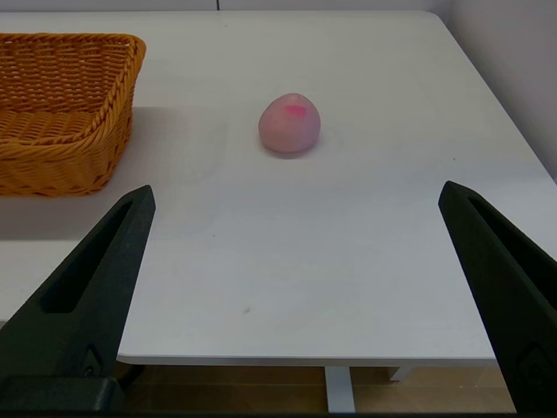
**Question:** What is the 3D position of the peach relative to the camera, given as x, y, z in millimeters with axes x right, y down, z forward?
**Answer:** [27, -84, 359]

